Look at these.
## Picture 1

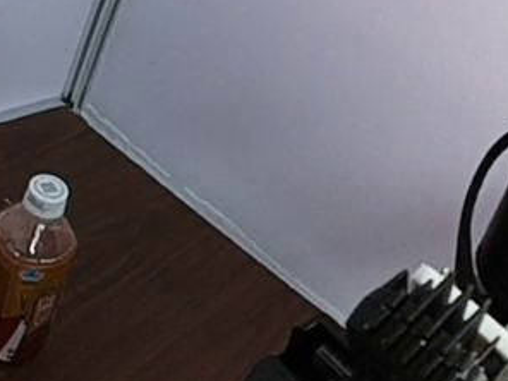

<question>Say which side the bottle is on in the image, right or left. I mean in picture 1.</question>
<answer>left</answer>
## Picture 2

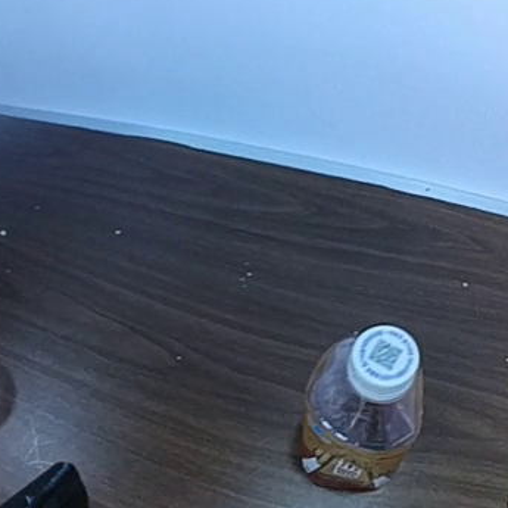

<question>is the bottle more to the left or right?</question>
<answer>right</answer>
